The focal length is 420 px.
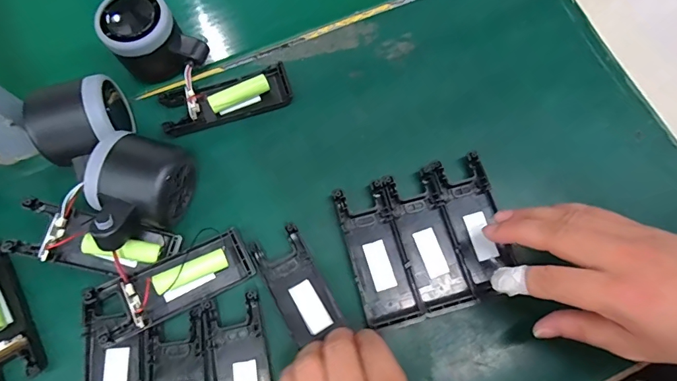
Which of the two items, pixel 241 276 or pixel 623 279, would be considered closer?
pixel 623 279

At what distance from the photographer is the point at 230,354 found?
0.929 ft

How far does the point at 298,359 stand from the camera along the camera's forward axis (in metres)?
0.243

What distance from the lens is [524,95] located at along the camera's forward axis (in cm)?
35.3

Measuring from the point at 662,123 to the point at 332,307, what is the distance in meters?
0.305

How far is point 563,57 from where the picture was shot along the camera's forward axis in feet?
1.181

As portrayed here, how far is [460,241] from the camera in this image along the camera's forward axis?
1.015 feet

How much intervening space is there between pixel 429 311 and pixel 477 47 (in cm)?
22.7

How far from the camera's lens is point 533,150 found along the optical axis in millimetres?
342

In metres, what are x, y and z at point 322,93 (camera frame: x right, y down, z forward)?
(-0.013, -0.079, 0.344)

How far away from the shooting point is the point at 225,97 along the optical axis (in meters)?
0.334

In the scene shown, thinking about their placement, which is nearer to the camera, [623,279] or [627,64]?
[623,279]

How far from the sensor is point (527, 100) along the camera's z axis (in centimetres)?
35.1

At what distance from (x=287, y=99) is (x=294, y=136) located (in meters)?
0.031

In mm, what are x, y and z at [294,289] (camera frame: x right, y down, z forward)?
(-31, 71, 298)

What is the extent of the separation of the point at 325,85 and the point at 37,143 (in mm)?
211

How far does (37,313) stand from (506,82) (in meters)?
0.404

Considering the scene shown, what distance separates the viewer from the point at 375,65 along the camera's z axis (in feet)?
1.165

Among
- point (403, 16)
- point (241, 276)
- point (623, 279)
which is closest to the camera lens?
point (623, 279)

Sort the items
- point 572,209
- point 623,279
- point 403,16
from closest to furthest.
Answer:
1. point 623,279
2. point 572,209
3. point 403,16

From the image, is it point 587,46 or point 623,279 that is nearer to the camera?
point 623,279

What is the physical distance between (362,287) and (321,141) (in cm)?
11.9

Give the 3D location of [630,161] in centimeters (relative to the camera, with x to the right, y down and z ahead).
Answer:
(23.4, -2.3, 33.5)
